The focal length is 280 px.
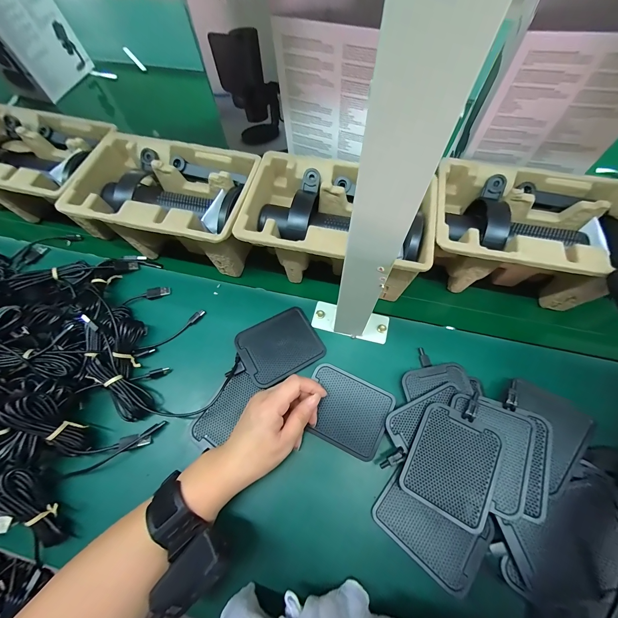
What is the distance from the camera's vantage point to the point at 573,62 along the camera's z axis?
10.46 inches

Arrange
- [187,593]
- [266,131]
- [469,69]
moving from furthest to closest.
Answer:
[266,131]
[187,593]
[469,69]

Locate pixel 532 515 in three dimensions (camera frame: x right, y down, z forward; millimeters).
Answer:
(207, 192, 260)

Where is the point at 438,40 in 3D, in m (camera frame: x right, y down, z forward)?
(0.044, -0.090, 0.094)

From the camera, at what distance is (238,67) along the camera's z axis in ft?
1.31

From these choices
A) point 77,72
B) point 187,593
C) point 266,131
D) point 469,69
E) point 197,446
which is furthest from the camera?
point 77,72

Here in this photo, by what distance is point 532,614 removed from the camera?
0.829 ft

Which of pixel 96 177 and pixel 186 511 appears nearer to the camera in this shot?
pixel 186 511

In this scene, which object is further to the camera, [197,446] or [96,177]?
[96,177]

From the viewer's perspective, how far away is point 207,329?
1.327ft

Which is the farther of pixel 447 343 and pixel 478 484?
pixel 447 343

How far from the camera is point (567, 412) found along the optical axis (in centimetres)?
29.0

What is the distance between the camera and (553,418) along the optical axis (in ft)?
0.96

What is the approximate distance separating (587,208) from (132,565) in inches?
23.50

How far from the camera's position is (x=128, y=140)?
0.39 meters

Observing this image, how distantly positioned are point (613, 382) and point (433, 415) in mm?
221

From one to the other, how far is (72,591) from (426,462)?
331 millimetres

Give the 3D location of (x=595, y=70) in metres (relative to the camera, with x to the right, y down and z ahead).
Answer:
(0.273, -0.228, 0.268)

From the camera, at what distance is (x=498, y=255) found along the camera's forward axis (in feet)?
0.99

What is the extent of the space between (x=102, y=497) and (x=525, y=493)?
0.44m

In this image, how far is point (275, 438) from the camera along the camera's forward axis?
0.874 ft

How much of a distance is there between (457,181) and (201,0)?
0.38 m

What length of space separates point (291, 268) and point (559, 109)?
341mm
